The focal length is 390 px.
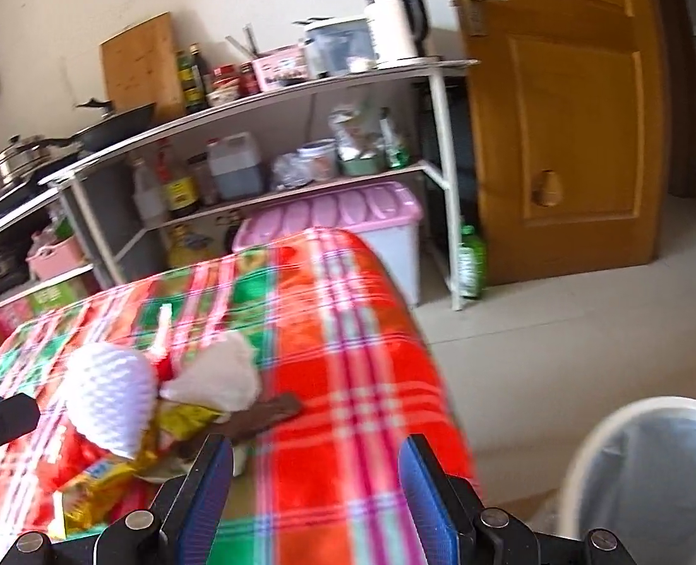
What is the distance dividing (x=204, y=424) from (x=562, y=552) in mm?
234

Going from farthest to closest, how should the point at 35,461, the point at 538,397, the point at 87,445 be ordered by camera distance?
1. the point at 538,397
2. the point at 35,461
3. the point at 87,445

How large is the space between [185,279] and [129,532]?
1.464ft

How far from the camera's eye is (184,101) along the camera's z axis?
113.6cm

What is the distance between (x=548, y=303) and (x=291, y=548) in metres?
1.18

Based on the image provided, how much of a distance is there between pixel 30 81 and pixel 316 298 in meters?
1.70

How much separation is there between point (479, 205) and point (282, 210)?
630 millimetres

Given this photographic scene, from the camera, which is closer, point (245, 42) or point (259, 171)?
point (245, 42)

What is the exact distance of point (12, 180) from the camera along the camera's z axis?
2.893 ft

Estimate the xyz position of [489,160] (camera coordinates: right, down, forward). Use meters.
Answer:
(0.417, -0.370, 1.060)

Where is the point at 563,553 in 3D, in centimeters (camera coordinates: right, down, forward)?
(5.1, 5.7, 6.1)

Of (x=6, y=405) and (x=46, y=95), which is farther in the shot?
(x=46, y=95)

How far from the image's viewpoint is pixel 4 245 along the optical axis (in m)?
1.02

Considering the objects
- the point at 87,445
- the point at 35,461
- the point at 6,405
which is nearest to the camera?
the point at 6,405

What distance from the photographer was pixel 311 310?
0.36 metres

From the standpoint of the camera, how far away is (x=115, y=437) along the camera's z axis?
188 millimetres

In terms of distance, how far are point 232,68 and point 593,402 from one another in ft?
4.76

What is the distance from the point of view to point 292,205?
4.233 feet

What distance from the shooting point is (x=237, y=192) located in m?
1.25

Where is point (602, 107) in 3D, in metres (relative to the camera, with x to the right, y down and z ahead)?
(0.815, -0.595, 0.955)

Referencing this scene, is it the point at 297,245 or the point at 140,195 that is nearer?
the point at 297,245

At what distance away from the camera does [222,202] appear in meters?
1.26

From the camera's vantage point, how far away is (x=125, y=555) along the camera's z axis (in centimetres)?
5.0
